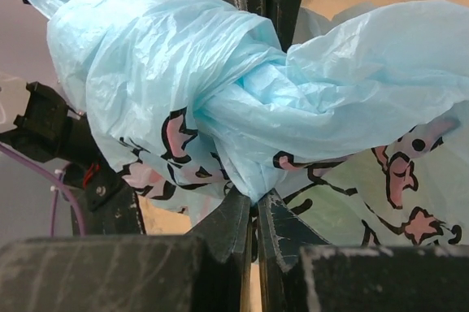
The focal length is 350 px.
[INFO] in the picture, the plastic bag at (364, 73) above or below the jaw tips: above
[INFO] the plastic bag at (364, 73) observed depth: 10 cm
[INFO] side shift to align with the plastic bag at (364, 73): 3 cm to the right
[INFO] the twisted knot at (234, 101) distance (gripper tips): 5 cm
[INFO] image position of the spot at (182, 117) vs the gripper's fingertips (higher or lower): higher
